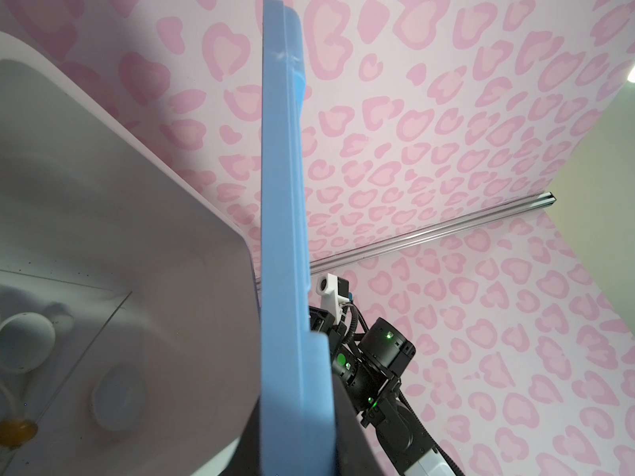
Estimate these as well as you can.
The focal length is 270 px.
The spot at (214, 97) is less than 80 cm from camera, true? Reply YES or NO. YES.
What's nearer the camera in this picture, the spot at (353, 70) or the small white cup at (119, 396)? The small white cup at (119, 396).
Q: distance between the small white cup at (119, 396) and the spot at (344, 294) in centimeters? ~32.0 cm.
Estimate the camera's range to the spot at (344, 294). In centimeters, please. ~44.6 cm.
